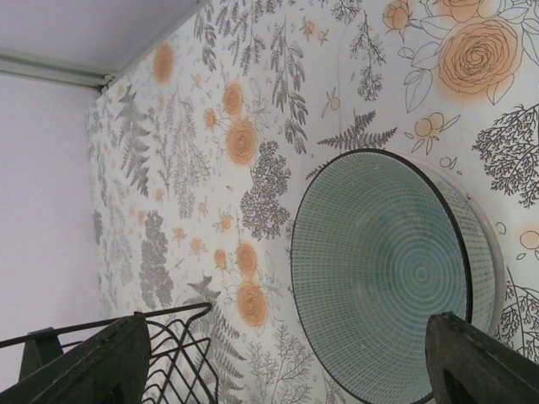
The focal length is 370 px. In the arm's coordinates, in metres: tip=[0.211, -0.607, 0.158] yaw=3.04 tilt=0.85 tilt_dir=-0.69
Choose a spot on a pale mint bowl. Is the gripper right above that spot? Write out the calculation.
Pale mint bowl: at (395, 260)
Where the gripper would land: (461, 264)
Gap right in the picture ≈ -0.035 m
Gap up in the picture ≈ -0.002 m
Picture right, in the arm's axes = (cos(yaw), sin(yaw)) = (cos(3.04), sin(3.04)) = (-0.995, 0.101)
Picture up, in the arm's axes = (-sin(yaw), cos(yaw)) = (-0.101, -0.995)
Move = gap right × picture right + gap up × picture up = -0.035 × (-0.995, 0.101) + (-0.002) × (-0.101, -0.995) = (0.035, -0.002) m
Target = tip + move = (0.211, -0.607) + (0.035, -0.002) = (0.246, -0.609) m
Length of the move = √(0.035² + (-0.002)²) = 0.035 m
Lined up (within 0.02 m)? 0.035 ≥ 0.02, so no
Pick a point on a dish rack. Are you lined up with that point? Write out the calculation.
Dish rack: at (182, 379)
Where the gripper would land: (461, 264)
Gap right in the picture ≈ -0.306 m
Gap up in the picture ≈ -0.170 m
Picture right, in the arm's axes = (cos(yaw), sin(yaw)) = (cos(3.04), sin(3.04)) = (-0.995, 0.101)
Picture up, in the arm's axes = (-sin(yaw), cos(yaw)) = (-0.101, -0.995)
Move = gap right × picture right + gap up × picture up = -0.306 × (-0.995, 0.101) + (-0.170) × (-0.101, -0.995) = (0.322, 0.138) m
Target = tip + move = (0.211, -0.607) + (0.322, 0.138) = (0.533, -0.469) m
Length of the move = √(0.322² + 0.138²) = 0.350 m
Lined up (within 0.02 m)? 0.350 ≥ 0.02, so no
